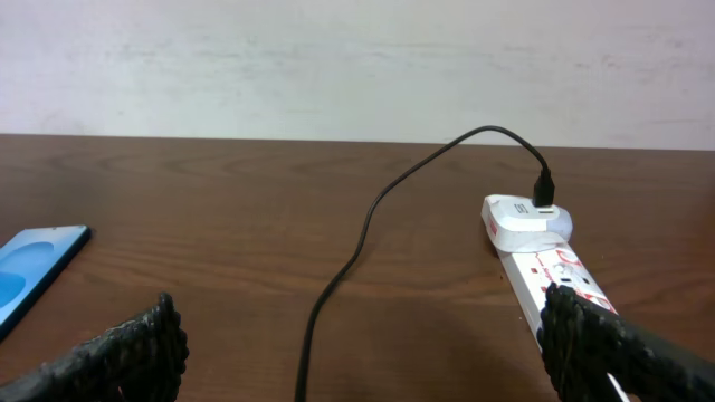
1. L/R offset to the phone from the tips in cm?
31.5 centimetres to the left
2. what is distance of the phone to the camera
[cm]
~35.7 centimetres
